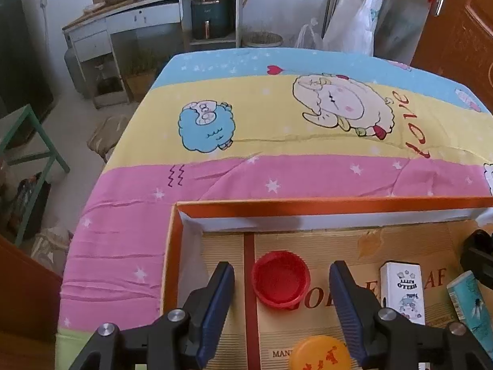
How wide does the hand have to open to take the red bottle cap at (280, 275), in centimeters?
3.0
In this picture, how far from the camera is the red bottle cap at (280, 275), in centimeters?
12.9
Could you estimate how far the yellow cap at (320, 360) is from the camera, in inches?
3.8
